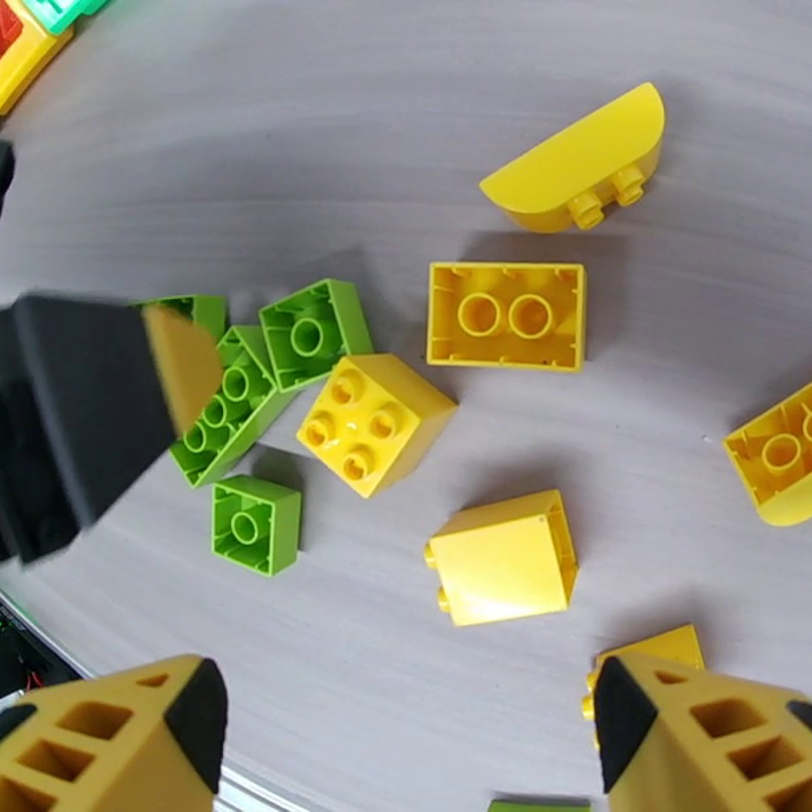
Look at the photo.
Going to the yellow square brick near (371,421) after the yellow block near (505,557), would the gripper head right or left? Format: JSON
=> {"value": "left"}
Dragging the mouse pointer from the yellow square brick near (371,421) to the yellow block near (505,557) in this image, which way would it move, left or right? Format: JSON
=> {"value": "right"}
